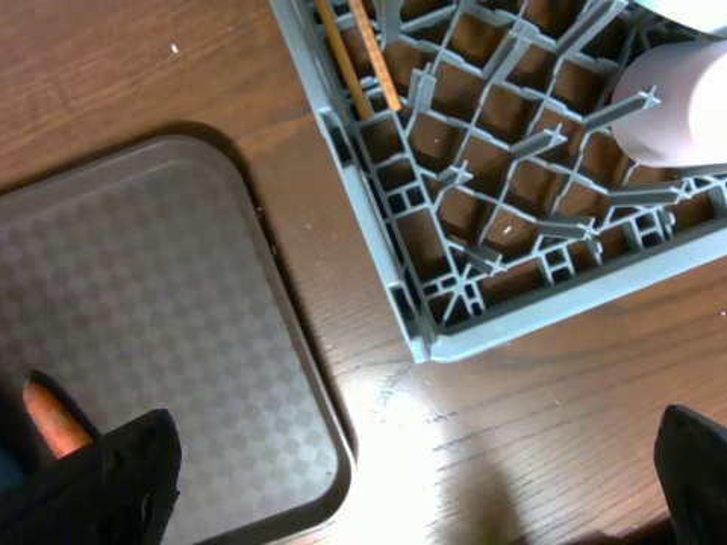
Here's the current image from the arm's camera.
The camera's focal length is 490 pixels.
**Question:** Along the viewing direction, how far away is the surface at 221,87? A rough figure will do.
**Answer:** around 14 in

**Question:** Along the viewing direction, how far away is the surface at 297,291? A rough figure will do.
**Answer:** around 14 in

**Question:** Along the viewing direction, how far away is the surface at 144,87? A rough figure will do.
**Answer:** around 14 in

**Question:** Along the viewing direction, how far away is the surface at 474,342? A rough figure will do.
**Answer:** around 13 in

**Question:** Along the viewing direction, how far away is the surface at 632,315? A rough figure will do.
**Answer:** around 14 in

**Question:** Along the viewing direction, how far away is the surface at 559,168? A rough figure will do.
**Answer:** around 13 in

